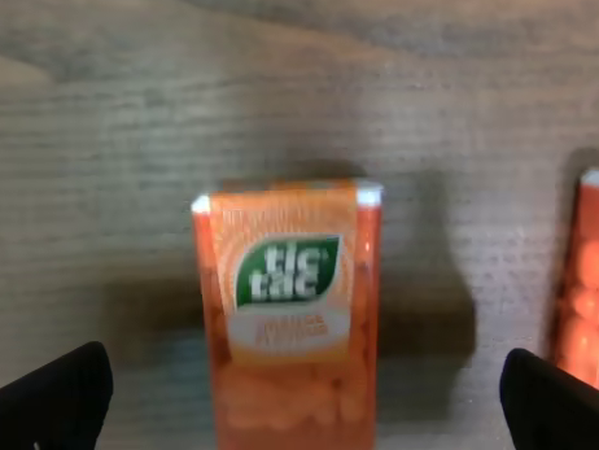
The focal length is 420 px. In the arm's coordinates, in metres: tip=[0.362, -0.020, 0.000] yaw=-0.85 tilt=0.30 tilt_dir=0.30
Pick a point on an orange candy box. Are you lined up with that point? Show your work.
Orange candy box: pixel (285, 322)
Going straight down, the gripper lands at: (297, 373)
Error right in the picture ≈ -0.003 m
Error up in the picture ≈ 0.015 m
Picture right, in the arm's axes = (cos(yaw), sin(yaw)) = (cos(-0.85), sin(-0.85)) = (0.660, -0.751)
Picture up, in the arm's axes = (-sin(yaw), cos(yaw)) = (0.751, 0.660)
Move = error right × picture right + error up × picture up = -0.003 × (0.660, -0.751) + 0.015 × (0.751, 0.660) = (0.009, 0.012) m
New position = tip + move = (0.362, -0.020) + (0.009, 0.012) = (0.371, -0.008) m
Distance to move = √(0.009² + 0.012²) = 0.015 m
Lined up (within 0.02 m)? 0.015 < 0.02, so yes
